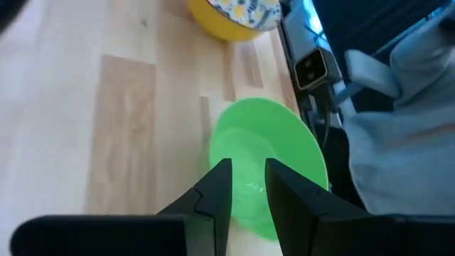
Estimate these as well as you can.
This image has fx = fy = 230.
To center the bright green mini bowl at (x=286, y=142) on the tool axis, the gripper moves 4.7 cm right and 3.6 cm down.
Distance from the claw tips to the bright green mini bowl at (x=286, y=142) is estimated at 13.3 cm.
